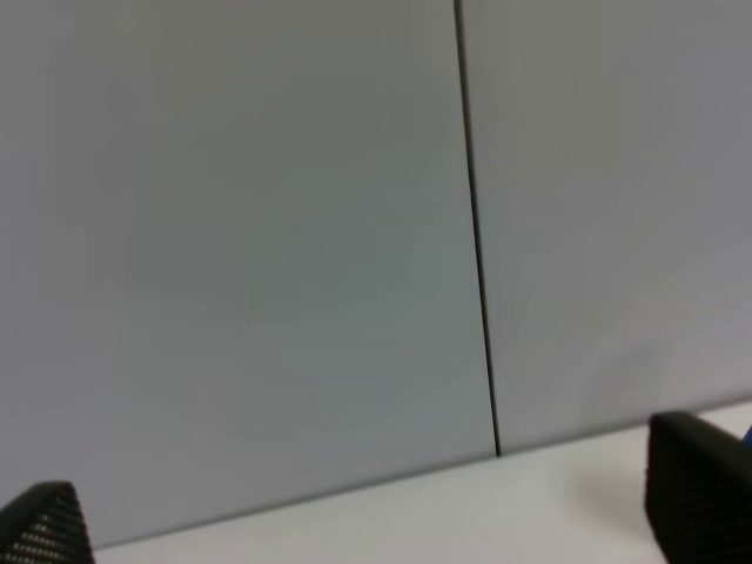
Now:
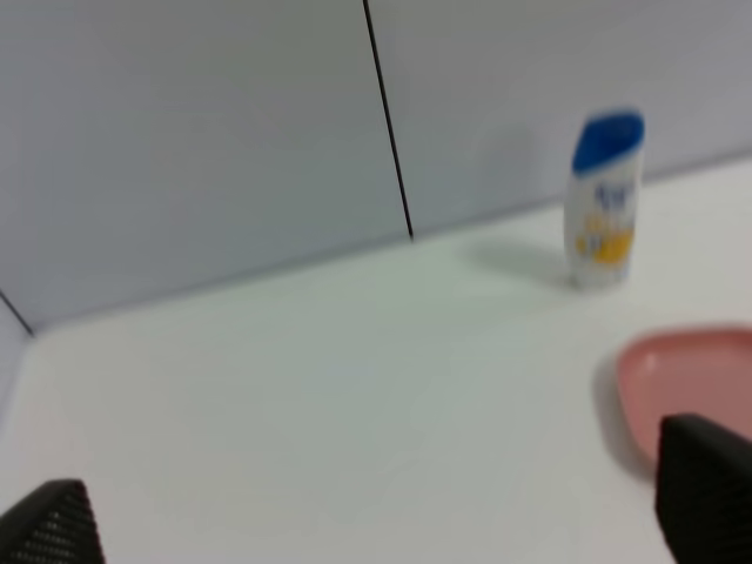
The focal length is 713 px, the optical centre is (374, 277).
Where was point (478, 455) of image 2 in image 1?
out of view
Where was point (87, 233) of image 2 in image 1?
[86, 457]
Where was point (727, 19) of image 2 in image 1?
out of view
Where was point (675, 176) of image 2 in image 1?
out of view
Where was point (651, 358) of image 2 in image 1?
out of view
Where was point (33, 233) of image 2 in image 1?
[19, 461]
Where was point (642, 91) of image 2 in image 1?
out of view
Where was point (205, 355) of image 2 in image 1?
out of view
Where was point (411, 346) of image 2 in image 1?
out of view
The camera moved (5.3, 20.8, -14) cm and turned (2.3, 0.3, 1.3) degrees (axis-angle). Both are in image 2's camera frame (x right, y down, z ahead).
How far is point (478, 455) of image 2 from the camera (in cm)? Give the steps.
In image 1: out of view, so can't triangulate
Depth ≈ 52.7 cm
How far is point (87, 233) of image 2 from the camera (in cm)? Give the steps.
In image 1: (86, 457)
Lens distortion: small
Without the rotation = (86, 457) rotated by (-2.3, -0.3, -1.3) degrees = (83, 495)
Shift in y = 495 - 233 = 262 px
Pixels from centre = 495 - 277 = 218 px
Depth = (focal length * move down - pixels from centre * move ahead) / shift = (713 * 20.8 - 218 * (-14)) / 262 = (14830.4 - (-3052)) / 262 = 17882.4 / 262 = 68.3 cm
